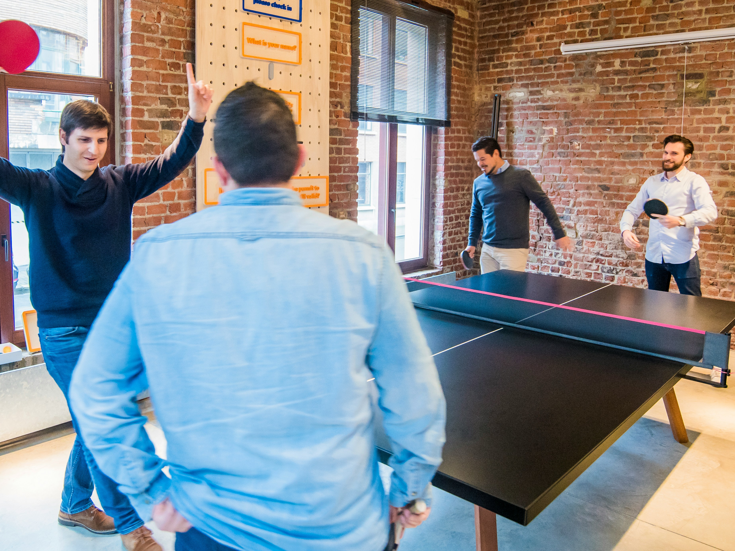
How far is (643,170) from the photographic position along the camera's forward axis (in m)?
5.33

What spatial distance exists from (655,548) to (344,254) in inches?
86.8

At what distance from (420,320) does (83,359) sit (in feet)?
6.70

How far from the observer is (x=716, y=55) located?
192 inches

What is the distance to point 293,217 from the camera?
40.8 inches

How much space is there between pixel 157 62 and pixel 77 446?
7.30ft

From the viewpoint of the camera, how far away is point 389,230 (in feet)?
18.8

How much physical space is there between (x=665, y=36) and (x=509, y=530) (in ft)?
13.7

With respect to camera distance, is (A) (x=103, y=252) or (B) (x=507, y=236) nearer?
(A) (x=103, y=252)

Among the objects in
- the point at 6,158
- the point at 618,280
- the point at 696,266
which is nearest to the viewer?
the point at 6,158

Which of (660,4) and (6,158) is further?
(660,4)

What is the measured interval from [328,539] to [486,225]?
4.07 meters

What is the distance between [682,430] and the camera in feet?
11.4

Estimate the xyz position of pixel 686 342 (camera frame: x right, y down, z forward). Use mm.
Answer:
(1304, 273, 2604)

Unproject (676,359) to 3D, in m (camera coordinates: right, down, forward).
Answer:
(1.17, 0.32, 2.42)

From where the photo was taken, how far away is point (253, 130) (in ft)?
3.40

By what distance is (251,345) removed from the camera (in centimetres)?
99

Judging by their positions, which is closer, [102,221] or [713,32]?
[102,221]

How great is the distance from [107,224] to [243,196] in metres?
1.48

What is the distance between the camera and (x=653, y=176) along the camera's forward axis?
4.63 meters

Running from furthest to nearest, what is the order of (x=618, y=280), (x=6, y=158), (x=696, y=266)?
1. (x=618, y=280)
2. (x=696, y=266)
3. (x=6, y=158)

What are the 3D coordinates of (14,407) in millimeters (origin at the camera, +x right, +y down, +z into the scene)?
(-1823, 680, 3255)

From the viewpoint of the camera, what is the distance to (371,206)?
5598 mm
